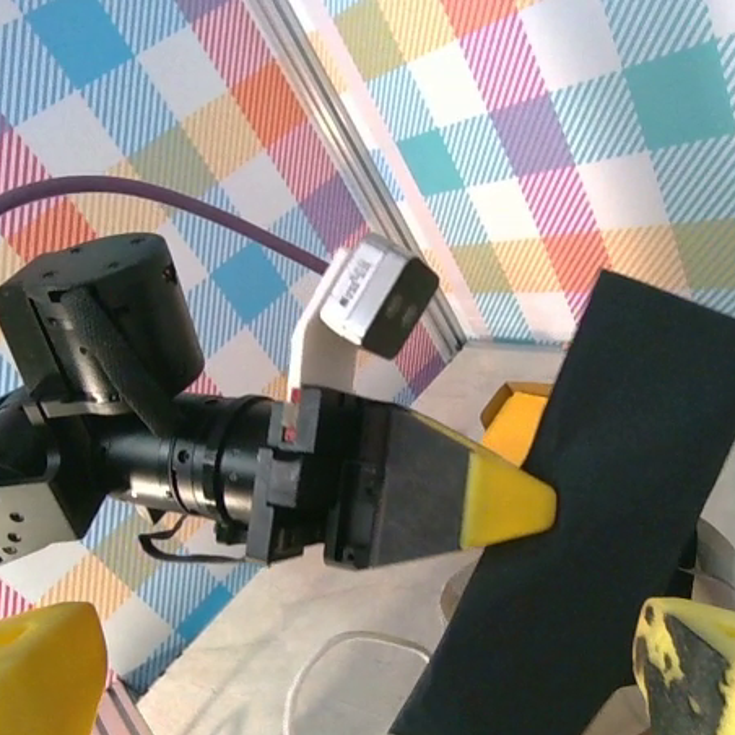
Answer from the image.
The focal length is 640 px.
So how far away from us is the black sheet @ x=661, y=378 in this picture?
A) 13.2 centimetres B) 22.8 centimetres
B
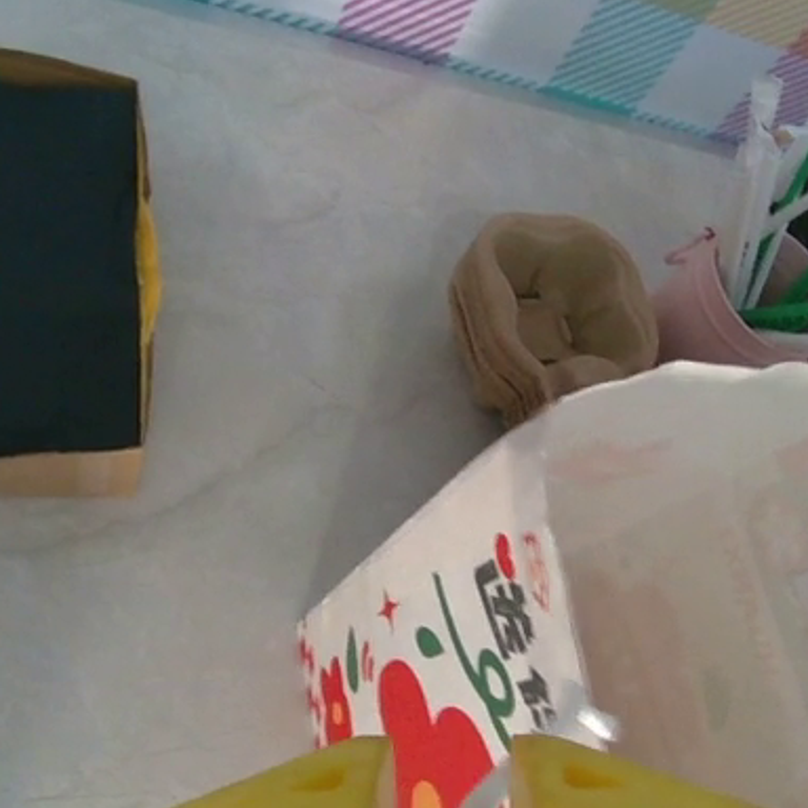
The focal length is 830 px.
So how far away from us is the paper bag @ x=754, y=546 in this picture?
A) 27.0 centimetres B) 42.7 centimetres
A
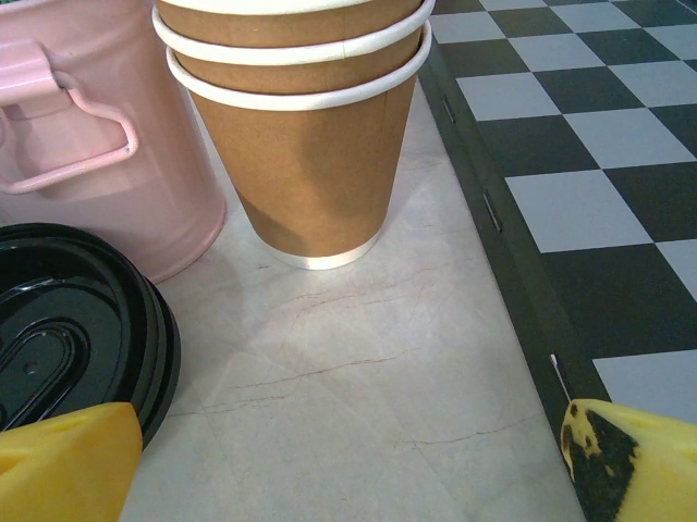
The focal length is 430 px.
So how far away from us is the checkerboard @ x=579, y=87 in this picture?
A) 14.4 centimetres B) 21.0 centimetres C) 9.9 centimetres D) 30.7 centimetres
B
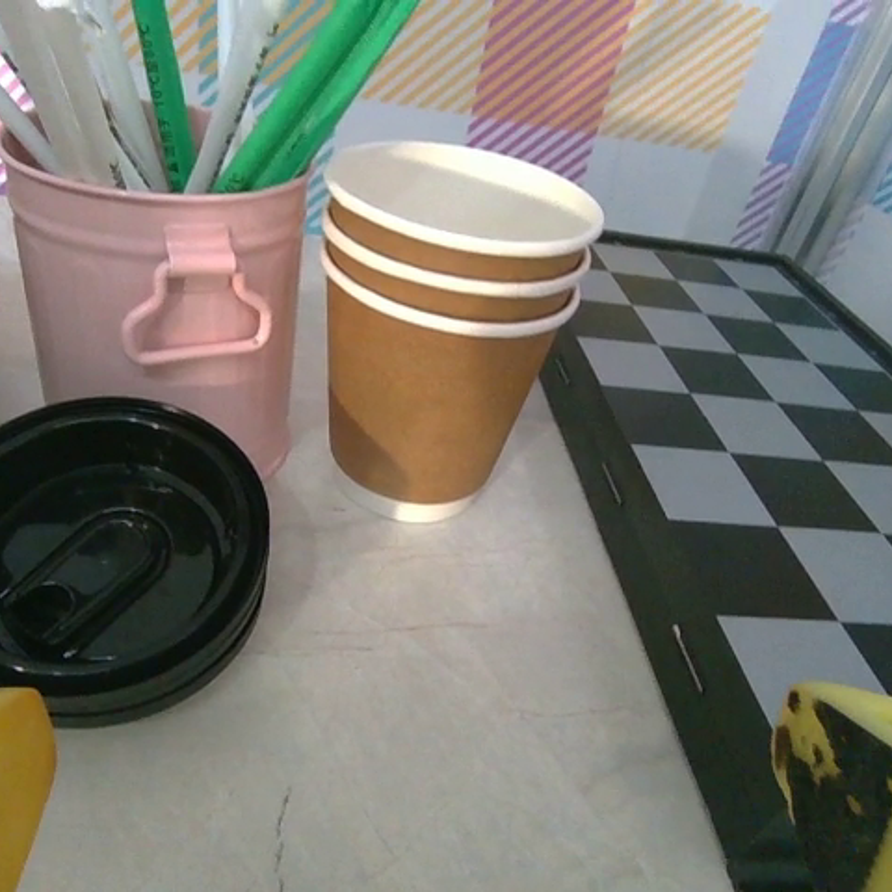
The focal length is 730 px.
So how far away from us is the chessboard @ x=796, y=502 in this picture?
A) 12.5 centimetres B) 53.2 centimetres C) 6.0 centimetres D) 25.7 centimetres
D
